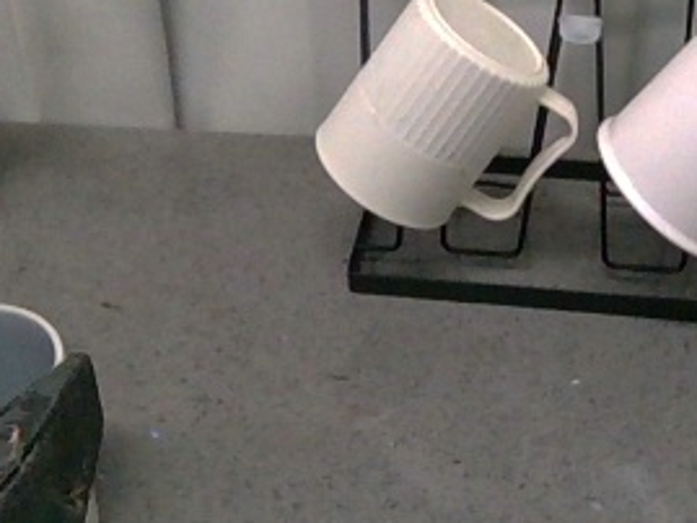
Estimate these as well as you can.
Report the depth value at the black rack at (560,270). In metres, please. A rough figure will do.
0.56
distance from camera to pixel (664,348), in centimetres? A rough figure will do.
52
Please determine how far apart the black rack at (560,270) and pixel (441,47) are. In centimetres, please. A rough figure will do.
17
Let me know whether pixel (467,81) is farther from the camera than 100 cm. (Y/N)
N
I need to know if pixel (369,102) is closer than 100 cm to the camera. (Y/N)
Y
